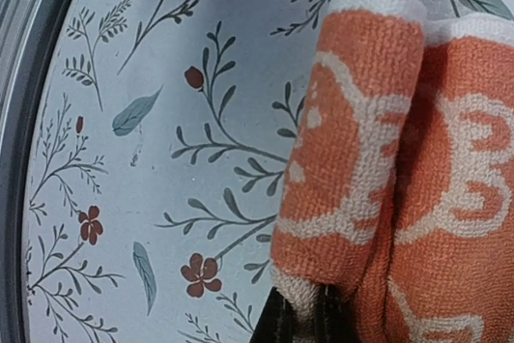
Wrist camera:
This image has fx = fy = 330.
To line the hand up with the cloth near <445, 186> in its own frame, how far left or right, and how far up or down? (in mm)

right by 41 millimetres, then up by 35 millimetres

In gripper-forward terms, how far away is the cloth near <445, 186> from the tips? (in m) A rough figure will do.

about 0.01 metres

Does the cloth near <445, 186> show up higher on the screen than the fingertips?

yes

